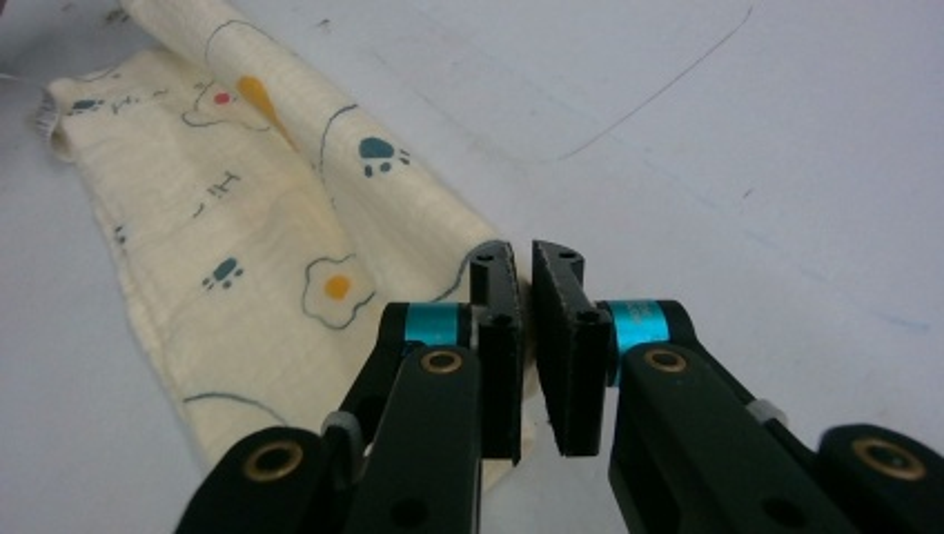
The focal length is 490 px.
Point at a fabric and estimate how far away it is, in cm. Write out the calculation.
Position in the image: (283, 223)
Edges: (132, 322), (346, 96)
Size in pixels = √((346 − 132)² + (322 − 96)²) = 311 px
Actual size ≈ 12.0 cm
Depth = focal length × actual size ÷ size in pixels = 490 × 12.0 ÷ 311 = 18.9 cm
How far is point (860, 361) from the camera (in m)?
0.133
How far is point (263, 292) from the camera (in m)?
0.178
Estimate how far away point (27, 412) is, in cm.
17.3
